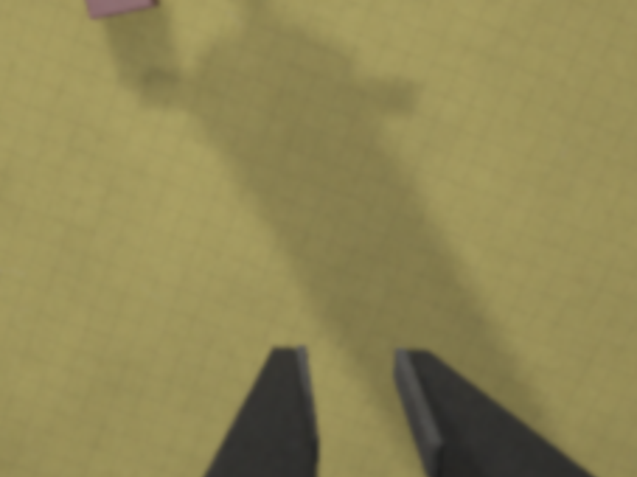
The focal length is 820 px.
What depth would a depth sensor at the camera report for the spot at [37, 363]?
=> Approx. 44.0 centimetres.
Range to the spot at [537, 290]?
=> Approx. 45.0 centimetres.
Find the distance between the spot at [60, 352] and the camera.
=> Approx. 43.9 centimetres.
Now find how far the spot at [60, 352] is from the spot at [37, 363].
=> Approx. 1.4 centimetres.
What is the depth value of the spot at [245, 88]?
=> Approx. 40.5 centimetres.
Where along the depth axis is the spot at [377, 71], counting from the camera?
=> Approx. 40.8 centimetres.
